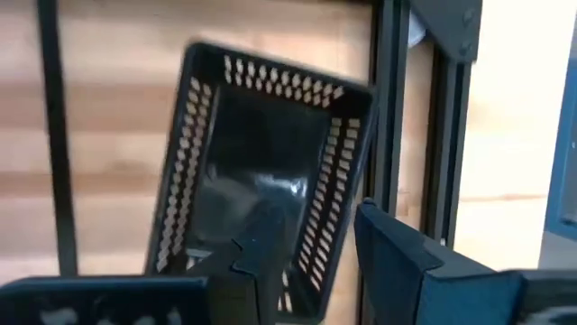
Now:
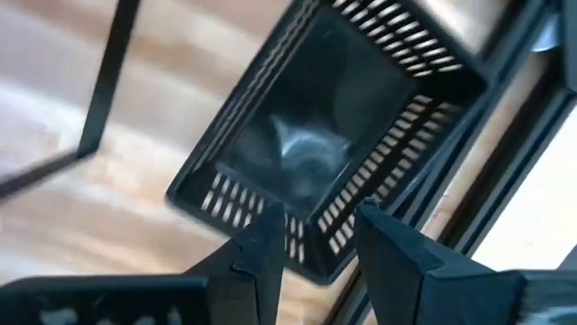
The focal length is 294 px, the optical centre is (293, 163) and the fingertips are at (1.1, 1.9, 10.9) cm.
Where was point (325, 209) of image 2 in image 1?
[301, 249]
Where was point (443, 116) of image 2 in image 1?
[353, 132]
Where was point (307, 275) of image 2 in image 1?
[297, 322]
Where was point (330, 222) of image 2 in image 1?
[307, 261]
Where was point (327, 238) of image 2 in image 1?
[309, 277]
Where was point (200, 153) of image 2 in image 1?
[157, 244]
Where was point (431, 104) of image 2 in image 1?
[342, 124]
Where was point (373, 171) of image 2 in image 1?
[322, 201]
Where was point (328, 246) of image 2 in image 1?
[311, 283]
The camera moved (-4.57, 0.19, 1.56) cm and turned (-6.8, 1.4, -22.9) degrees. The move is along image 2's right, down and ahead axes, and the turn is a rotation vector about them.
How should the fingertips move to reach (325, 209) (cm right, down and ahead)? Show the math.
In image 1: (301, 249)
Lens distortion: small
With the camera's turn undone = (301, 249) rotated by (6.8, -1.4, 22.9) degrees = (267, 208)
Parallax in x = 267 − 325 = -58 px
Pixels from centre = 267 − 293 = -26 px
Depth = (focal length × move right − pixels from centre × move ahead) / parallax = (294 × (-4.57) − (-26) × 1.56) / (-58) = (-1343.58 − (-40.56)) / (-58) = -1303.02 / (-58) = 22.5 cm
Right of the camera = (x − centre x) × depth / focal length = (325 − 293) × 22.5 / 294 = 2.4 cm
Down from the camera = (y − centre y) × depth / focal length = (209 − 163) × 22.5 / 294 = 3.5 cm
Offset = (right, down, depth) − fingertips = (2.4, 3.5, 22.5) − (1.1, 1.9, 10.9) = (1.3, 1.6, 11.6) cm
Between the fingers? no
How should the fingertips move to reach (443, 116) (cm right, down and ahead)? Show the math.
In image 1: (353, 132)
Lens distortion: small
With the camera's turn undone = (353, 132) rotated by (6.8, -1.4, 22.9) degrees = (361, 122)
Parallax in x = 361 − 443 = -82 px
Pixels from centre = 361 − 293 = 68 px
Depth = (focal length × move right − pixels from centre × move ahead) / parallax = (294 × (-4.57) − 68 × 1.56) / (-82) = (-1343.58 − 106.08) / (-82) = -1449.66 / (-82) = 17.7 cm
Right of the camera = (x − centre x) × depth / focal length = (443 − 293) × 17.7 / 294 = 9.0 cm
Down from the camera = (y − centre y) × depth / focal length = (116 − 163) × 17.7 / 294 = -2.8 cm
Offset = (right, down, depth) − fingertips = (9.0, -2.8, 17.7) − (1.1, 1.9, 10.9) = (7.9, -4.7, 6.8) cm
Between the fingers? no
